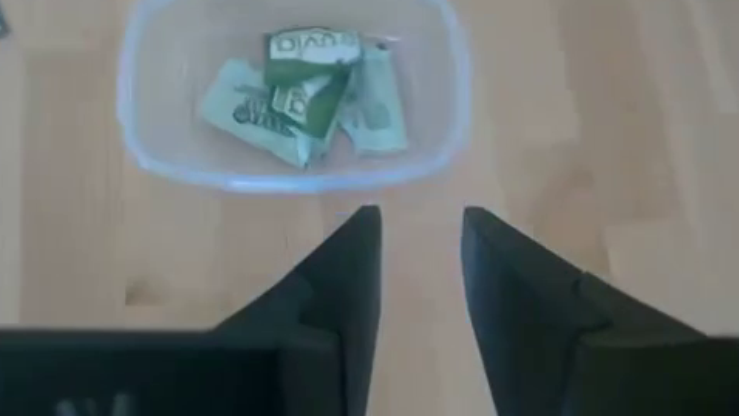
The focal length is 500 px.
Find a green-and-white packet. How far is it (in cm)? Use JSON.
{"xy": [370, 118], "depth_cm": 24.2}
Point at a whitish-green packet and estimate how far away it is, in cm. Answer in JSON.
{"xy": [313, 53], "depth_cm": 24.3}
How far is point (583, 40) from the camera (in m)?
0.275
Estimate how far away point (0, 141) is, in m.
0.240
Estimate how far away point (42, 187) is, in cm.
23.7
